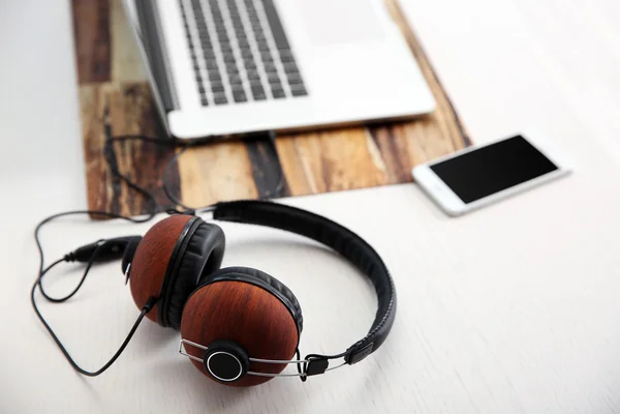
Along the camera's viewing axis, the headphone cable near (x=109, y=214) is 0.82 metres out.
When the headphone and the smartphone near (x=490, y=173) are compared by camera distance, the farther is the smartphone.
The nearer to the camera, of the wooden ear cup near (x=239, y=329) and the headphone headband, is the wooden ear cup.
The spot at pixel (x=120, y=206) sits 0.83 metres from the camera.
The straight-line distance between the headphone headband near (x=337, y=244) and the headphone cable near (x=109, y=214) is 0.18 metres.
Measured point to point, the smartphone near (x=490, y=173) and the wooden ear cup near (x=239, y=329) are 0.29 metres apart.
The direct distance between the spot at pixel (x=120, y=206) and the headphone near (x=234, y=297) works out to 0.19 metres.
